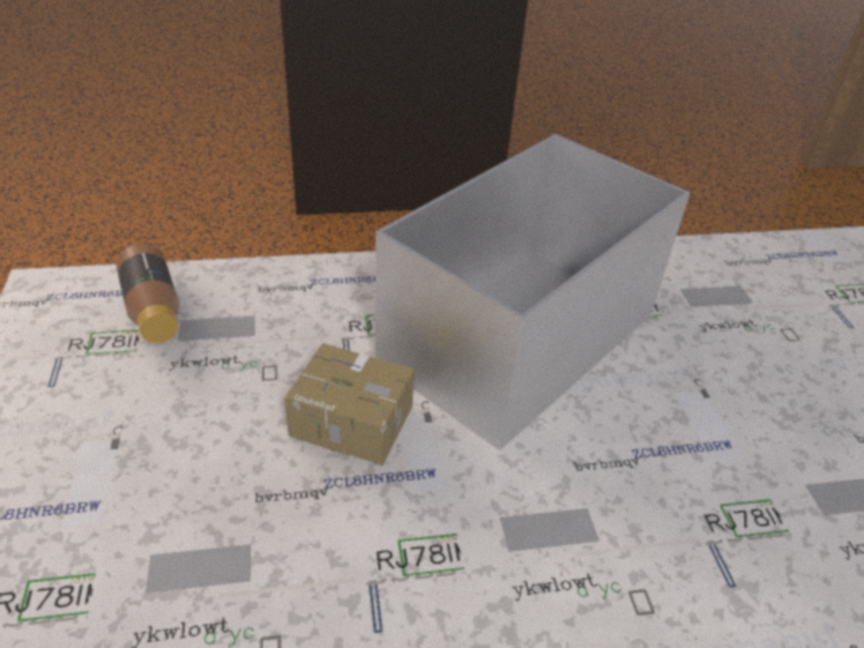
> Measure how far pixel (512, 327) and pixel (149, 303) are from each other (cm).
roughly 30.9 cm
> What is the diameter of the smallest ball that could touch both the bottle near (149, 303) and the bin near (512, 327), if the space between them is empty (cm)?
roughly 16.3 cm
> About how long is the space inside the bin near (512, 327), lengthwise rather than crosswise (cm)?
roughly 21.7 cm
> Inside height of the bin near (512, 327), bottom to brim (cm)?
roughly 12.8 cm
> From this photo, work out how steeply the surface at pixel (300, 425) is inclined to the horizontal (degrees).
roughly 90 degrees
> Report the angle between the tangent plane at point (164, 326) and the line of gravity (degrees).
roughly 0 degrees
